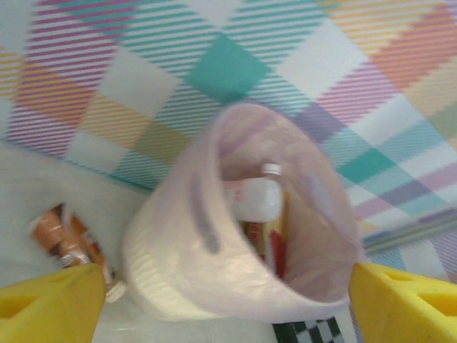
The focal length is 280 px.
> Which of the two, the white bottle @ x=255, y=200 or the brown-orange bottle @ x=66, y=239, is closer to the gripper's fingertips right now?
white bottle
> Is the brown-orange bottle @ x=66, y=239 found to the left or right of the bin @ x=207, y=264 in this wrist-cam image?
left
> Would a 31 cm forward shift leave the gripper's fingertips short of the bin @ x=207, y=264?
Nope.
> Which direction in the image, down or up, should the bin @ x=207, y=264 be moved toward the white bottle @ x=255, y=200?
up
